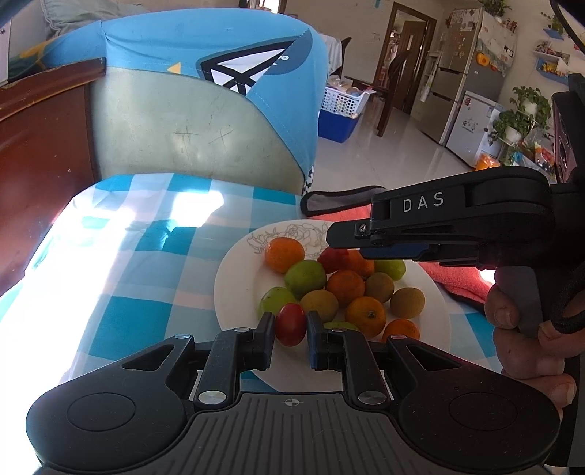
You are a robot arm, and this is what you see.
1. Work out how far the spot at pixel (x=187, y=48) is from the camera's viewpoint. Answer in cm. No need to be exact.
approx. 23 cm
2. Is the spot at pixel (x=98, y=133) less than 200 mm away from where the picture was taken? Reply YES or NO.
NO
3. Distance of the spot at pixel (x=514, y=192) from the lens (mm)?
approx. 71 mm
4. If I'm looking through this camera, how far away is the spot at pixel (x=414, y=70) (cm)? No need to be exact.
approx. 349 cm
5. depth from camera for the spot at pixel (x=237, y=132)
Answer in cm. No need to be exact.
approx. 31 cm
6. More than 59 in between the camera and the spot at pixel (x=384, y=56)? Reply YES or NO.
YES
